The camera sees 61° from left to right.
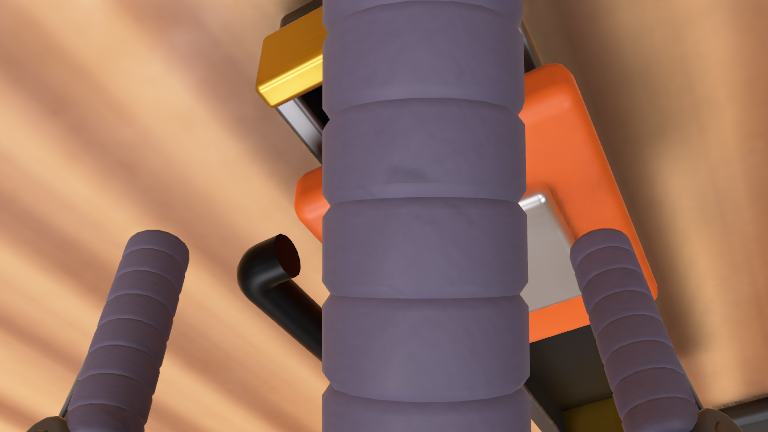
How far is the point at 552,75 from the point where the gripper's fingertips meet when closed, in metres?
0.04

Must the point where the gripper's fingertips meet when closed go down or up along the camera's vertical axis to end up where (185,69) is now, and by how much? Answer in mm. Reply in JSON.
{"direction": "up", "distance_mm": 29}

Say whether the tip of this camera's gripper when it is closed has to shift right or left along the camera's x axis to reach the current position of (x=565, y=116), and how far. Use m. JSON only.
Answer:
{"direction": "right", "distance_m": 0.040}

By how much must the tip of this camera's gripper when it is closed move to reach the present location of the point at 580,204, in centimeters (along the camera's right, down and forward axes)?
(4.9, 1.1, 3.4)

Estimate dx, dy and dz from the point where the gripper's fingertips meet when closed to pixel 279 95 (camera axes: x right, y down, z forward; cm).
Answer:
(-2.5, -1.5, 2.5)

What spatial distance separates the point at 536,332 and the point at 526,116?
84 millimetres

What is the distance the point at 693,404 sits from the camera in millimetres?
119

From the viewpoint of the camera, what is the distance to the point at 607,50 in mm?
192

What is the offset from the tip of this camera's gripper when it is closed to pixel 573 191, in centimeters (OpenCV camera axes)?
(4.6, 0.8, 3.0)

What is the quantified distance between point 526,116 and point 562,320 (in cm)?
8.0

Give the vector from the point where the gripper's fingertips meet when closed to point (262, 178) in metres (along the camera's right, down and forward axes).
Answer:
(-0.041, 0.001, 0.092)

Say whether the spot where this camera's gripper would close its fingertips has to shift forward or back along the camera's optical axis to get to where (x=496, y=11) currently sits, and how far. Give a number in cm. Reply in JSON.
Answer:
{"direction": "back", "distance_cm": 8.9}

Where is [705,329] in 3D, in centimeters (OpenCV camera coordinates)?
(14.5, 5.1, 29.6)

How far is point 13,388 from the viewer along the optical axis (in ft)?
1.02

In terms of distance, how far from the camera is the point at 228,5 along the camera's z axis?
0.582ft

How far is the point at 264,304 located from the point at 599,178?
92 millimetres

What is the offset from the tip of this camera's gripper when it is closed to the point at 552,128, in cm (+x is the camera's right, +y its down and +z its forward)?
(3.8, -0.5, 1.6)

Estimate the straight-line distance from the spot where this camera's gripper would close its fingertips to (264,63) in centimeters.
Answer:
4.7

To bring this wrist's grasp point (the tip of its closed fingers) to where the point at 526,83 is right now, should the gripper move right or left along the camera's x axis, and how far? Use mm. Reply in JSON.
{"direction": "right", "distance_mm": 32}

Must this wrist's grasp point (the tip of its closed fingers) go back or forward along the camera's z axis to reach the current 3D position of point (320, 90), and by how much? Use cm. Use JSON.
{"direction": "forward", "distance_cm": 4.9}
